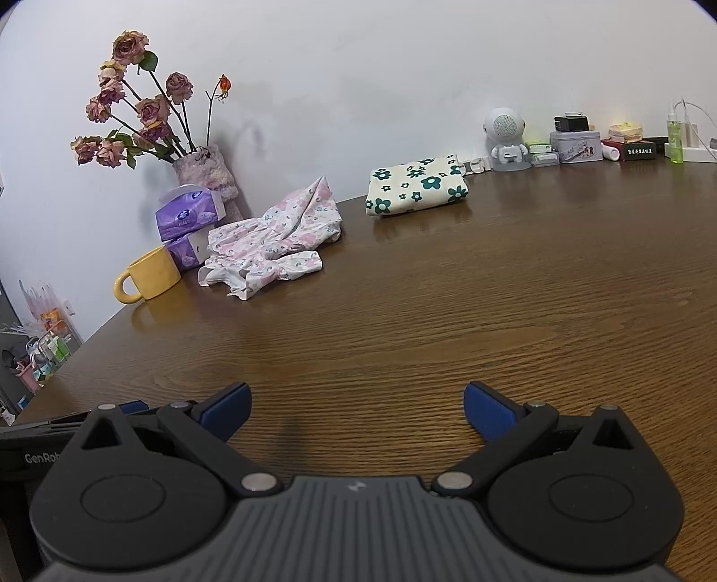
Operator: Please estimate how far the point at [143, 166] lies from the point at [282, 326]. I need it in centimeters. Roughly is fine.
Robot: 90 centimeters
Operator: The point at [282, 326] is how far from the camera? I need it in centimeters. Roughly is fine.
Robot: 30 centimeters
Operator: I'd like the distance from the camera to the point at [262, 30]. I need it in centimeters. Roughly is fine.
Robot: 57 centimeters
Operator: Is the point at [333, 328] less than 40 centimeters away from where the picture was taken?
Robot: yes
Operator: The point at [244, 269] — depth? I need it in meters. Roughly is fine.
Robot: 0.41 meters
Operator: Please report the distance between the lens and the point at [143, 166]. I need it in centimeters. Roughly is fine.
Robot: 81 centimeters
